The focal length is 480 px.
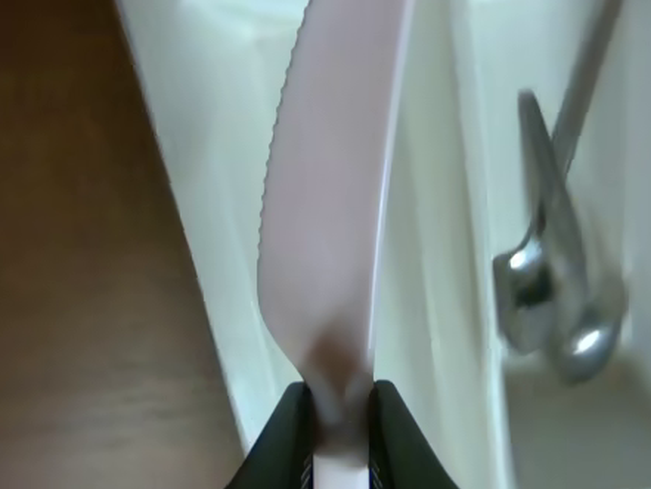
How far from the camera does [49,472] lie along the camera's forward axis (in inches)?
10.17

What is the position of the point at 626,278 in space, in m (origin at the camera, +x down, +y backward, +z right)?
(0.014, -0.193, 0.126)

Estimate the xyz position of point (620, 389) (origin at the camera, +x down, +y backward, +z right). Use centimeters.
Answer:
(6.3, -20.3, 12.9)

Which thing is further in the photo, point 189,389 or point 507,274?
point 189,389

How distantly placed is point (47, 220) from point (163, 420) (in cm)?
10.9

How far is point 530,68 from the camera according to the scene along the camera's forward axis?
6.72 inches

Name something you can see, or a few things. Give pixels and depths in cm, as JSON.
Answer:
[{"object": "silver serrated table knife", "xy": [322, 192], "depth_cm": 7.9}]

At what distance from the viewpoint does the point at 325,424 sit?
0.096 metres

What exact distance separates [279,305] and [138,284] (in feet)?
0.492

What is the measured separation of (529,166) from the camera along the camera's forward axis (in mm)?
182

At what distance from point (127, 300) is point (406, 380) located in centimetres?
13.2

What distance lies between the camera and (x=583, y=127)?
0.175 metres

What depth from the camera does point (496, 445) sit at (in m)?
0.202

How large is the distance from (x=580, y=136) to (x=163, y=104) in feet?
0.489

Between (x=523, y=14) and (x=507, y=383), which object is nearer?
(x=523, y=14)

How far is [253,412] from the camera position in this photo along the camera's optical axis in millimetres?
177

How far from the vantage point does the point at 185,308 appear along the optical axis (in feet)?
0.722

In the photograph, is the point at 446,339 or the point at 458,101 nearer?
the point at 458,101
